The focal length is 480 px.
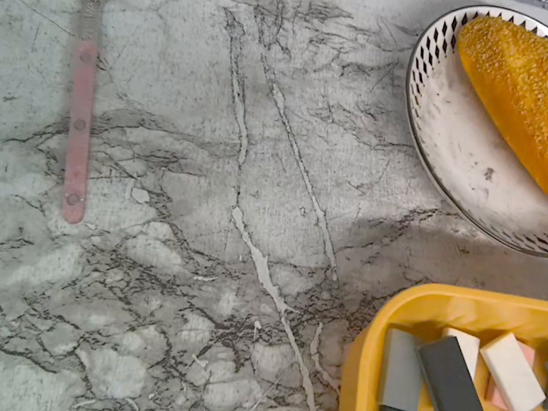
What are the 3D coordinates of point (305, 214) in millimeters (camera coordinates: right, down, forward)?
(24, 5, 322)

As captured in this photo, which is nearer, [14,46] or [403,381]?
[403,381]

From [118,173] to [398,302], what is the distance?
0.183 meters

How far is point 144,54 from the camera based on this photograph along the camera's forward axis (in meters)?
0.333

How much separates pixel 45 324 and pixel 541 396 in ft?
0.989

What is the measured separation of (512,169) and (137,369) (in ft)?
0.984

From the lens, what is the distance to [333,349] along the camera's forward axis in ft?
0.982

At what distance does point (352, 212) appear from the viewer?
32.9 cm

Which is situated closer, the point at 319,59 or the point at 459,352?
the point at 459,352

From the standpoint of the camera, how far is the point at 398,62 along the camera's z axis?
14.92 inches

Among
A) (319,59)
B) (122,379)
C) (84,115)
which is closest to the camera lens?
(122,379)

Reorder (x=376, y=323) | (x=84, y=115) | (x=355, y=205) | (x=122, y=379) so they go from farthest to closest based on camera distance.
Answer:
(x=355, y=205)
(x=84, y=115)
(x=122, y=379)
(x=376, y=323)

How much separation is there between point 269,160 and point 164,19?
12.2 cm

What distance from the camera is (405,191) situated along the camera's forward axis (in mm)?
344

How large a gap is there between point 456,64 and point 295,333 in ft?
0.777

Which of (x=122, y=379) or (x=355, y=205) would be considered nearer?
(x=122, y=379)

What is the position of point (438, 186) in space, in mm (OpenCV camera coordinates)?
(113, -13, 312)

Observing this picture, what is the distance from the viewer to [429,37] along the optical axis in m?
0.351

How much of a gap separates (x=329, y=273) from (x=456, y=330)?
8.9 cm

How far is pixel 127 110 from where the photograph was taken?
31.7 cm

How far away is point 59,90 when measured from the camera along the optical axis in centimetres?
31.3

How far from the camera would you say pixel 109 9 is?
0.338 metres

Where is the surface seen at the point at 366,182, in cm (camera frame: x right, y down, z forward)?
(7.0, -1.6, 33.9)
